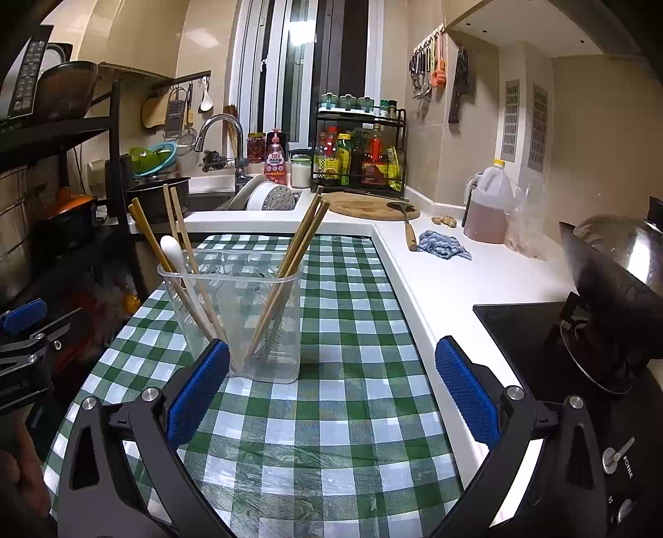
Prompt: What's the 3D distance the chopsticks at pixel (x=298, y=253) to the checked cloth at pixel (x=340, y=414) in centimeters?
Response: approximately 18.5 cm

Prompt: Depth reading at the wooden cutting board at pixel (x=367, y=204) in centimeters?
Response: approximately 81.0 cm

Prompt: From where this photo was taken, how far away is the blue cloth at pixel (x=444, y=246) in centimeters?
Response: approximately 52.3 cm

